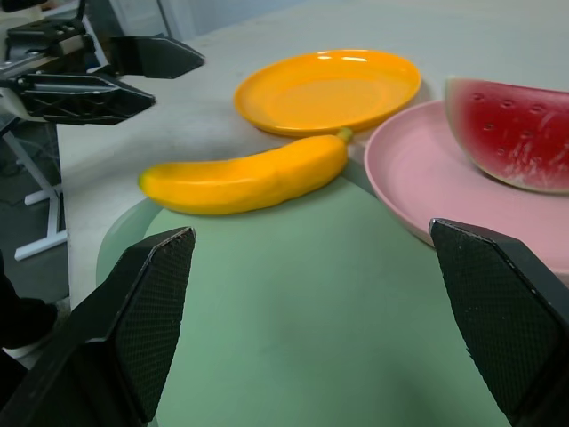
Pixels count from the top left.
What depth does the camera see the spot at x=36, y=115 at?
20.9 centimetres
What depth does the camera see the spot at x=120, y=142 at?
39.0 centimetres
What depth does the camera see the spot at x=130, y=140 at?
39.2 centimetres
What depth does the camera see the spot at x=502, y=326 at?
7.0 centimetres
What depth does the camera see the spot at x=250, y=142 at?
34.3 centimetres
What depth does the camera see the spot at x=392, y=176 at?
26.0 centimetres
